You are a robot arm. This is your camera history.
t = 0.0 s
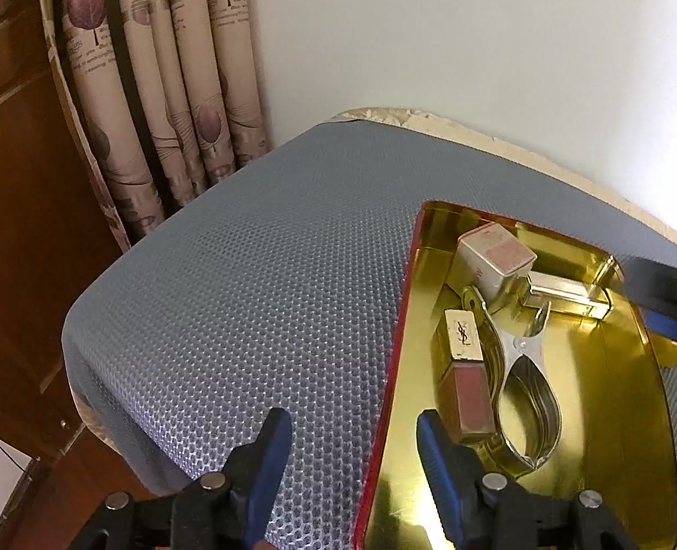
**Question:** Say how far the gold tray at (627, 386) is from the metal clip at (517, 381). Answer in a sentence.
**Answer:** The direct distance between the gold tray at (627, 386) and the metal clip at (517, 381) works out to 9.0 cm.

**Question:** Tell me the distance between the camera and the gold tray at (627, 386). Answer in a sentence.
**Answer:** The camera is separated from the gold tray at (627, 386) by 15.7 cm.

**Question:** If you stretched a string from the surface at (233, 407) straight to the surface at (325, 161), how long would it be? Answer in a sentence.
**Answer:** The distance of the surface at (233, 407) from the surface at (325, 161) is about 32.0 cm.

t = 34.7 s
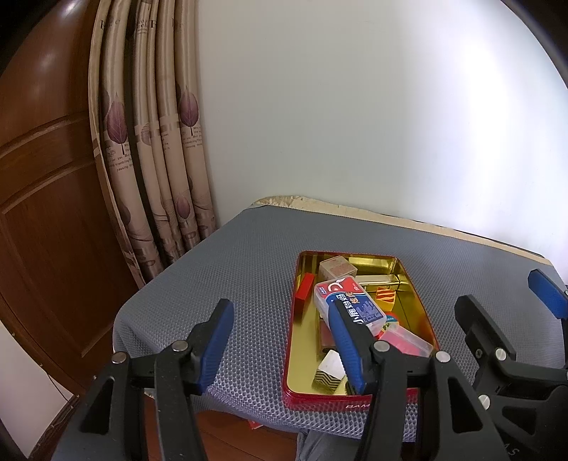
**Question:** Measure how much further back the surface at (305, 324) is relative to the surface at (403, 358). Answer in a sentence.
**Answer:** The surface at (305, 324) sits deeper in the scene than the surface at (403, 358), by 22.1 cm.

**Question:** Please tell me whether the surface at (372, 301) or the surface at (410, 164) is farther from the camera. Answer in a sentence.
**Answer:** Comparing the surface at (410, 164) and the surface at (372, 301), the more distant object is the surface at (410, 164).

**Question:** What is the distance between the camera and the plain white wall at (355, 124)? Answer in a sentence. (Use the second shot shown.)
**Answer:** As far as I can tell, the plain white wall at (355, 124) is 52.1 cm from the camera.

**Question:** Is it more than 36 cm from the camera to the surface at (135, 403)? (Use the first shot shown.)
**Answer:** no

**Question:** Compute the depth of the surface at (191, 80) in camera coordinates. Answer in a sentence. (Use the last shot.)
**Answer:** The photo places the surface at (191, 80) at a depth of 57.4 cm.

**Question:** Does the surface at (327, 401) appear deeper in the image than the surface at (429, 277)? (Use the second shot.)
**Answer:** no

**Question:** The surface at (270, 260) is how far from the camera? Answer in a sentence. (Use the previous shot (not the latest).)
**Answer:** Measured from the camera, the surface at (270, 260) is 27.7 cm away.

